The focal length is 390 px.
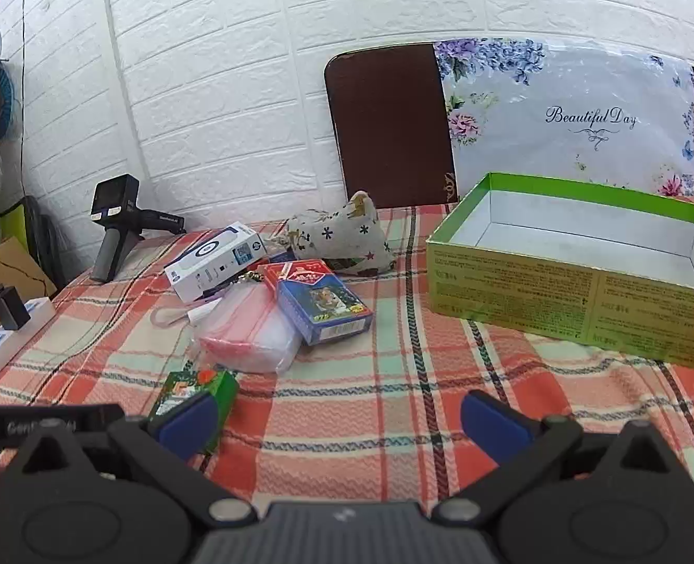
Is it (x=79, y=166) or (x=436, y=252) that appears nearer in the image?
(x=436, y=252)

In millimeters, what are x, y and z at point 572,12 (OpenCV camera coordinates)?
(351, -429, 420)

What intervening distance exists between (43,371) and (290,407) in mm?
325

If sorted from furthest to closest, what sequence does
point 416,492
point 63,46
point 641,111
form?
1. point 63,46
2. point 641,111
3. point 416,492

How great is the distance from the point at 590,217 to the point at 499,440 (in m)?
0.400

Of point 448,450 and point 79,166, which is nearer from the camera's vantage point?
point 448,450

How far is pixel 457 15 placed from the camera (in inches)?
18.25

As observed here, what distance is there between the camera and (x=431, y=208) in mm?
559

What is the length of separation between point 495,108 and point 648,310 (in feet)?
1.307

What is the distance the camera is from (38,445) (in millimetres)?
58

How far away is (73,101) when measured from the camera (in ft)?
1.914

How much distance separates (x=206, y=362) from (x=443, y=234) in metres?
0.238

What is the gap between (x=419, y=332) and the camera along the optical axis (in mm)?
311

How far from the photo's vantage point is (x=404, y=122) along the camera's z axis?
540 mm

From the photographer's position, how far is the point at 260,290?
358 mm

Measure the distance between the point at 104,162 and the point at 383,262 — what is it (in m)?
0.626

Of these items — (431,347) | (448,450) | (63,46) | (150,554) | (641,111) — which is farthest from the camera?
(63,46)

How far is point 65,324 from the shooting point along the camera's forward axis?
44.7 cm

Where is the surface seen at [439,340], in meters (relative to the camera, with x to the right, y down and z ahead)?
(0.074, 0.046, 0.299)

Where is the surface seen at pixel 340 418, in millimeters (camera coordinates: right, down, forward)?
(-4, 91, 247)

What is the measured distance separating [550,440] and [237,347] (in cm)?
25.6

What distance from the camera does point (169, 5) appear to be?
488 millimetres

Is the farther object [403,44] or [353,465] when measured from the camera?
[403,44]
